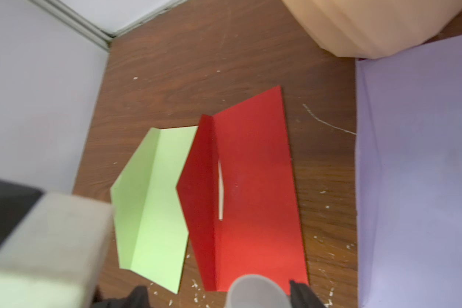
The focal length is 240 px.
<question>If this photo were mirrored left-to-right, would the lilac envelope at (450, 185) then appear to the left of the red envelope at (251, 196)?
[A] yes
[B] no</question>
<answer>[A] yes</answer>
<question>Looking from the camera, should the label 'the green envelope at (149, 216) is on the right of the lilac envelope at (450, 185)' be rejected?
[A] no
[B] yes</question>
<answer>[B] yes</answer>
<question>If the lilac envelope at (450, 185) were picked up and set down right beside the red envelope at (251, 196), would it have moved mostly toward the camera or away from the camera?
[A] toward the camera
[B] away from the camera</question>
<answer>[B] away from the camera</answer>
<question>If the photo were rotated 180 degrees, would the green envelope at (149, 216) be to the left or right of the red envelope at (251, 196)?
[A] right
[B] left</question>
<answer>[A] right</answer>
